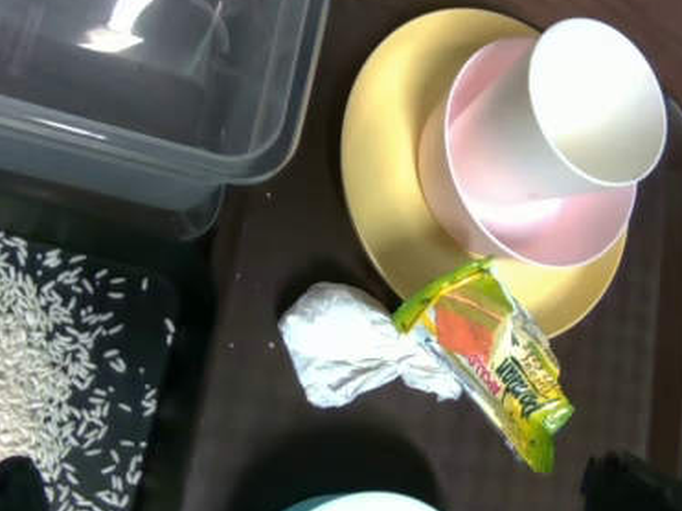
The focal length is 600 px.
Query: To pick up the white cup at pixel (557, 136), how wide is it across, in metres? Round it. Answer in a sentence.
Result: The true width of the white cup at pixel (557, 136) is 0.09 m.
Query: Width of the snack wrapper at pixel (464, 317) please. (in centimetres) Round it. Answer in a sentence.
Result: A grasp on the snack wrapper at pixel (464, 317) requires a jaw opening of about 5 cm.
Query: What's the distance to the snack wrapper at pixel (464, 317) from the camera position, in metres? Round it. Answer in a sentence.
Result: The snack wrapper at pixel (464, 317) has a depth from the camera of 0.28 m.
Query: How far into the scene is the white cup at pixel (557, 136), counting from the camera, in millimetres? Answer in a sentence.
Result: From where the picture was taken, the white cup at pixel (557, 136) is about 262 mm away.
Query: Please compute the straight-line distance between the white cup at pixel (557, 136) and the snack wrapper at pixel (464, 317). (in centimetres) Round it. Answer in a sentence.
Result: The real-world distance between the white cup at pixel (557, 136) and the snack wrapper at pixel (464, 317) is approximately 9 cm.
